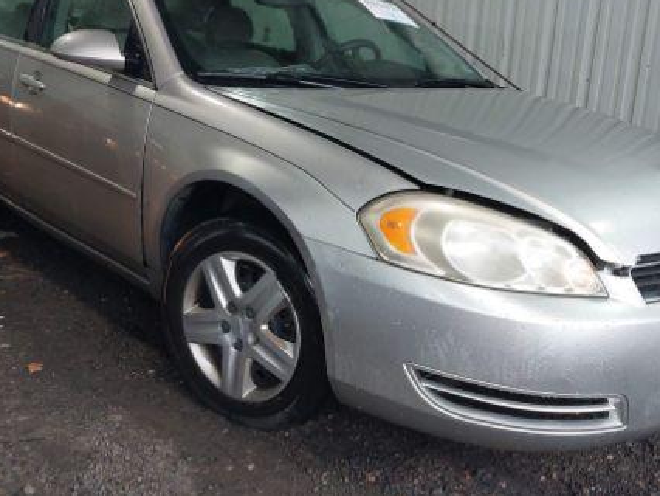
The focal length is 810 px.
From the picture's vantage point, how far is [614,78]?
4.91 meters

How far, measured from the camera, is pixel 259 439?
2.58 metres

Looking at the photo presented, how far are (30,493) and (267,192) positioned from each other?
1.07 metres

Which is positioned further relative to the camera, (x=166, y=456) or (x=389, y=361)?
(x=166, y=456)

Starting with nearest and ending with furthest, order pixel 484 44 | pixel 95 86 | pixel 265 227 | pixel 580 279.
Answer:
pixel 580 279
pixel 265 227
pixel 95 86
pixel 484 44

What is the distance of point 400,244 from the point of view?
2.05m

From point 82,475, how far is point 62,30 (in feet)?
6.23

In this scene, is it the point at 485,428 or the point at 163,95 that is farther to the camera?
the point at 163,95

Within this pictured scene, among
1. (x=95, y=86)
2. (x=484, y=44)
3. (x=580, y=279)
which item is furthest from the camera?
(x=484, y=44)

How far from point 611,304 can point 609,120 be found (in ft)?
3.99

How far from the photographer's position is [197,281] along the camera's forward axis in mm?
2616

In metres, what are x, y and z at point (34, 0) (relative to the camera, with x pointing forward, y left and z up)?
(3.57, 1.31, 1.09)

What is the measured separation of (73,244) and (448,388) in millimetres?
1896

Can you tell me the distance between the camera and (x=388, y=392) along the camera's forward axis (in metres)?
2.11

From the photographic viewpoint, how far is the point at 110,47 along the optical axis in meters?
2.78

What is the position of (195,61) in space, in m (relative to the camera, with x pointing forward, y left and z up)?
(2.77, 0.46, 0.64)

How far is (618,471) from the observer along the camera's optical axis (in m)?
2.53

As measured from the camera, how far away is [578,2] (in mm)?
5006

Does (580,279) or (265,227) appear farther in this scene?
(265,227)

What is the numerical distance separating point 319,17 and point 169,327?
1.40 m

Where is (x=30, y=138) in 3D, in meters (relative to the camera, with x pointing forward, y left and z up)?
(3.38, 1.25, 0.46)

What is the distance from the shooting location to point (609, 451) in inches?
104

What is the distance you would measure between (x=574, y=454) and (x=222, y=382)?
116 cm
